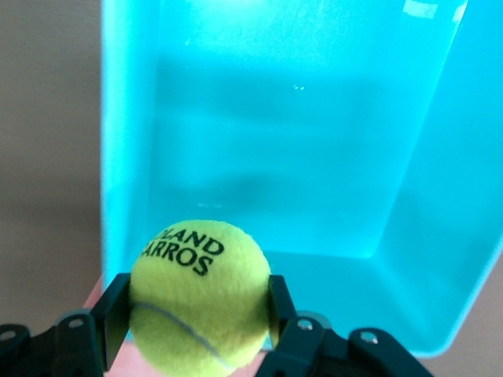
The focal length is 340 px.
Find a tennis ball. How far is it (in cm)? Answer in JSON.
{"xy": [200, 319], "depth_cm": 12.1}
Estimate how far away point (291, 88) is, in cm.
26.8
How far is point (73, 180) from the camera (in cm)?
28.7
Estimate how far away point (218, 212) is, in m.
0.307
